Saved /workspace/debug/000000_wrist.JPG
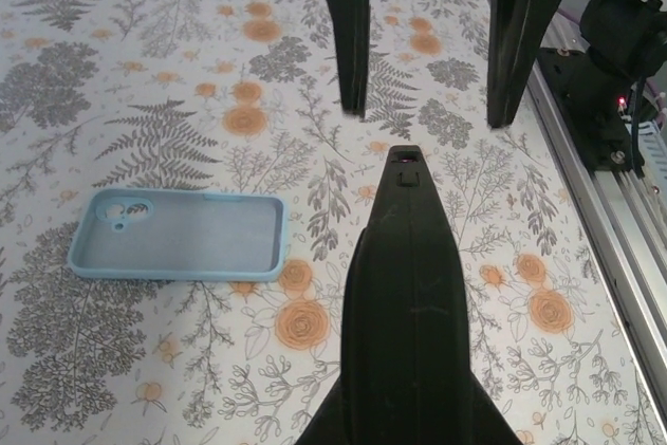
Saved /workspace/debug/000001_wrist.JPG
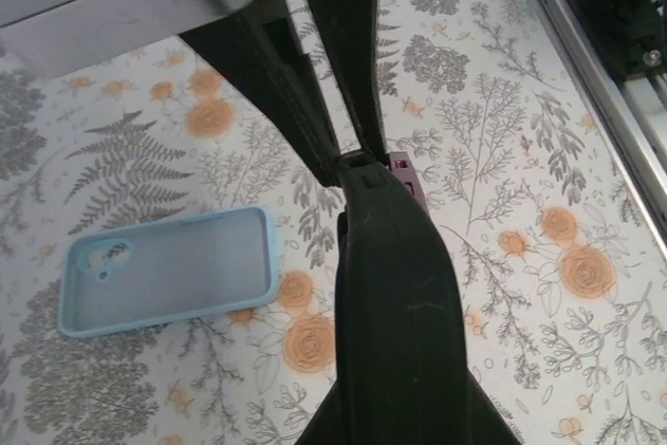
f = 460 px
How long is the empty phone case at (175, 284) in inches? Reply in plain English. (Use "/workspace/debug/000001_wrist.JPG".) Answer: Roughly 6.2 inches at its longest.
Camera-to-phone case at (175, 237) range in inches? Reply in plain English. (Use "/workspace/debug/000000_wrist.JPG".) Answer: Roughly 14.1 inches from the viewpoint.
